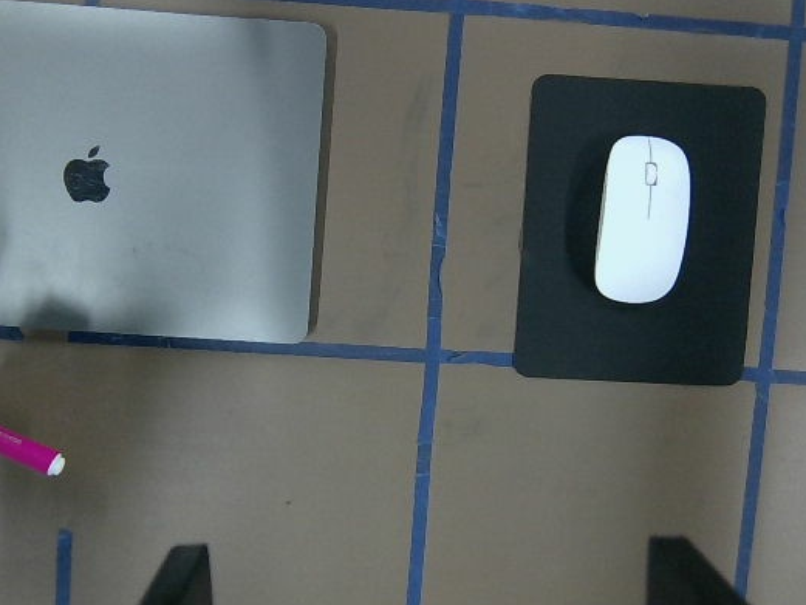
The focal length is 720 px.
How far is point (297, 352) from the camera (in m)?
0.497
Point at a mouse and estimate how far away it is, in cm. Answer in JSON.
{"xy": [644, 211], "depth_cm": 47.5}
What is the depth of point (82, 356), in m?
0.492
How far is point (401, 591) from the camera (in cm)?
51.3
